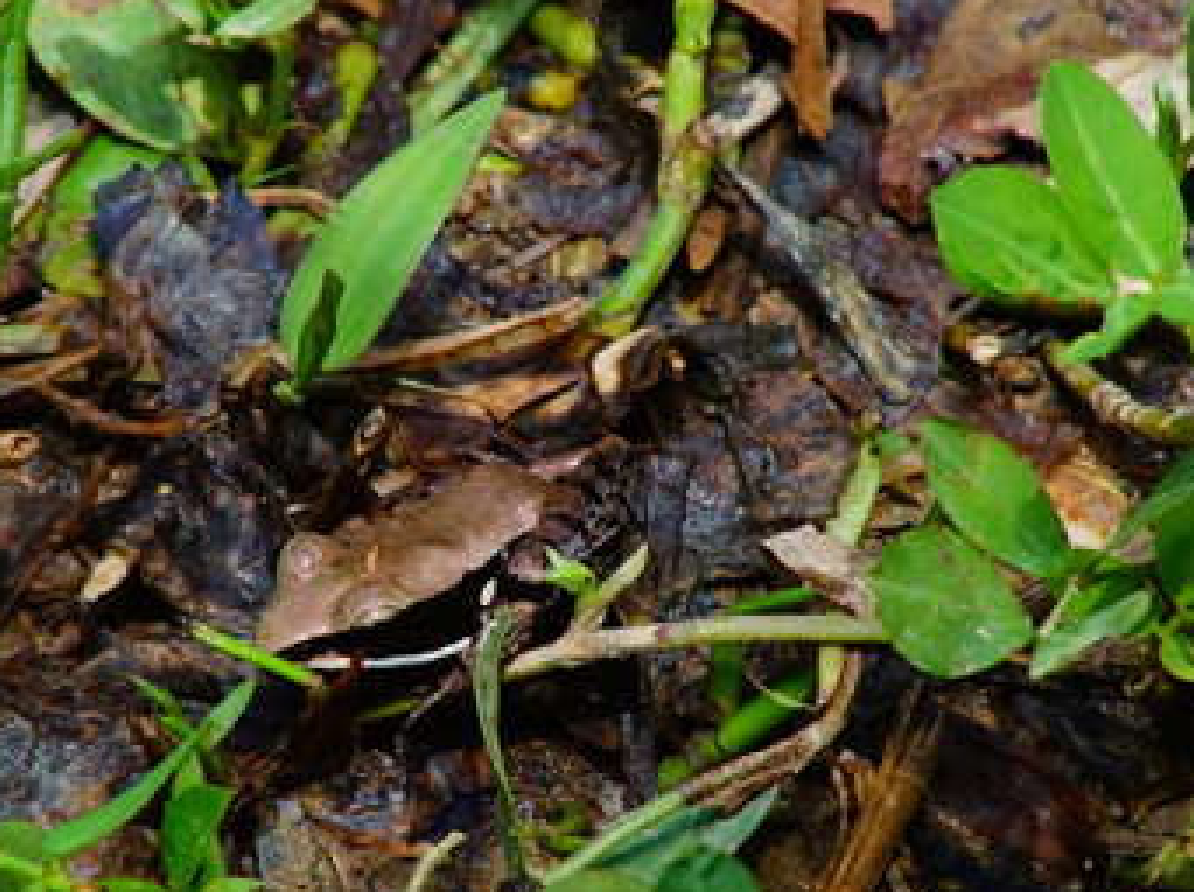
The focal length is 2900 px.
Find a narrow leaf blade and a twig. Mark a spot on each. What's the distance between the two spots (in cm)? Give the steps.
Narrow leaf blade: pixel (386, 232), depth ≈ 39.0 cm
Twig: pixel (695, 638), depth ≈ 35.4 cm
Gap across the image ≈ 6.6 cm
Depth gap = 39.0 - 35.4 = 3.6 cm
Distance = √(gap across the image² + depth gap²) = √(6.6² + 3.6²) = 7.5 cm
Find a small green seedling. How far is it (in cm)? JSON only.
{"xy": [43, 890], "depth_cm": 31.7}
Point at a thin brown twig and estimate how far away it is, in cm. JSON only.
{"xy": [873, 830], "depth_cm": 35.6}
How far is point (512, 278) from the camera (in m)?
0.422
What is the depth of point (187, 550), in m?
0.388
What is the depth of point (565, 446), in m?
0.396
